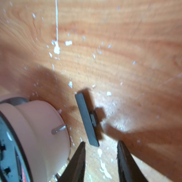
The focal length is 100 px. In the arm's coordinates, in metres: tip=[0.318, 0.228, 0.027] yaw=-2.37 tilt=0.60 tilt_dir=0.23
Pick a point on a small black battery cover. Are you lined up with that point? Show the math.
Small black battery cover: at (86, 117)
Where the gripper would land if lowered vertically: (108, 139)
Offset right in the image ≈ -0.023 m
Offset up in the image ≈ 0.019 m
Image right, in the arm's axes = (cos(yaw), sin(yaw)) = (cos(-2.37), sin(-2.37)) = (-0.717, -0.697)
Image up, in the arm's axes = (-sin(yaw), cos(yaw)) = (0.697, -0.717)
Move = offset right × image right + offset up × image up = -0.023 × (-0.717, -0.697) + 0.019 × (0.697, -0.717) = (0.030, 0.002) m
Goal = tip + move = (0.318, 0.228) + (0.030, 0.002) = (0.348, 0.230) m
Length of the move = √(0.030² + 0.002²) = 0.030 m
Lined up (within 0.02 m)? 0.030 ≥ 0.02, so no
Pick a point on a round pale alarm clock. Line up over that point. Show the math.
Round pale alarm clock: at (38, 130)
Where the gripper would land if lowered vertically: (108, 139)
Offset right in the image ≈ -0.067 m
Offset up in the image ≈ 0.006 m
Image right, in the arm's axes = (cos(yaw), sin(yaw)) = (cos(-2.37), sin(-2.37)) = (-0.717, -0.697)
Image up, in the arm's axes = (-sin(yaw), cos(yaw)) = (0.697, -0.717)
Move = offset right × image right + offset up × image up = -0.067 × (-0.717, -0.697) + 0.006 × (0.697, -0.717) = (0.052, 0.042) m
Goal = tip + move = (0.318, 0.228) + (0.052, 0.042) = (0.370, 0.270) m
Length of the move = √(0.052² + 0.042²) = 0.067 m
Already lined up (within 0.02 m)? 0.067 ≥ 0.02, so no
